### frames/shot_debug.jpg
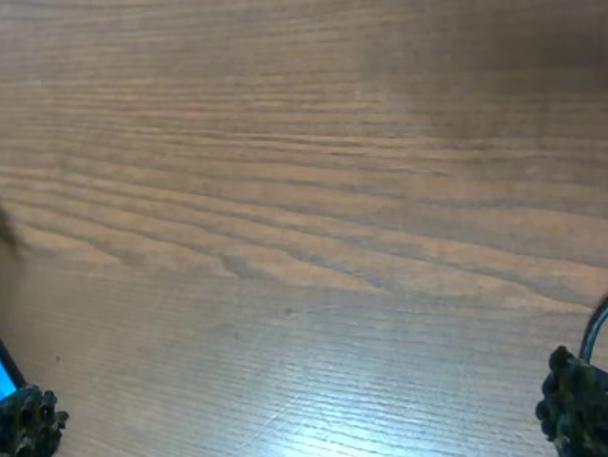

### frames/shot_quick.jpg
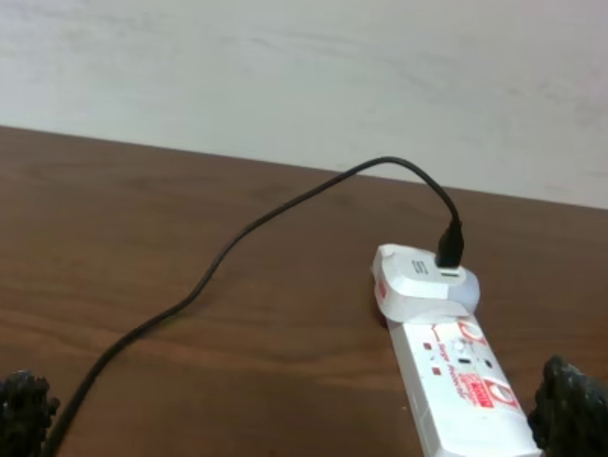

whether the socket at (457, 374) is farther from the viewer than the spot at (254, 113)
no
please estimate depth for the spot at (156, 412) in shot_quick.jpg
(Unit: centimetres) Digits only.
28.5
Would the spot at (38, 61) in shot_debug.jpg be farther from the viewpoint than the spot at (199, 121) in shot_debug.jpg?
yes
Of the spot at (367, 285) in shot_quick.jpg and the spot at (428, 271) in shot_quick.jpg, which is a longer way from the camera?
spot at (367, 285) in shot_quick.jpg
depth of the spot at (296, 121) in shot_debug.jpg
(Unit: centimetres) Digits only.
31.2
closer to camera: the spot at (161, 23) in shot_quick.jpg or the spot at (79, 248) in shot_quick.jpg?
spot at (79, 248) in shot_quick.jpg
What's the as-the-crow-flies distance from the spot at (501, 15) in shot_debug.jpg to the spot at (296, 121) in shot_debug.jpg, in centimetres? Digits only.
12.9
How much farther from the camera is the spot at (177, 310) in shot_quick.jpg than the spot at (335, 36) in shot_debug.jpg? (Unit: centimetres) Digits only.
5.1
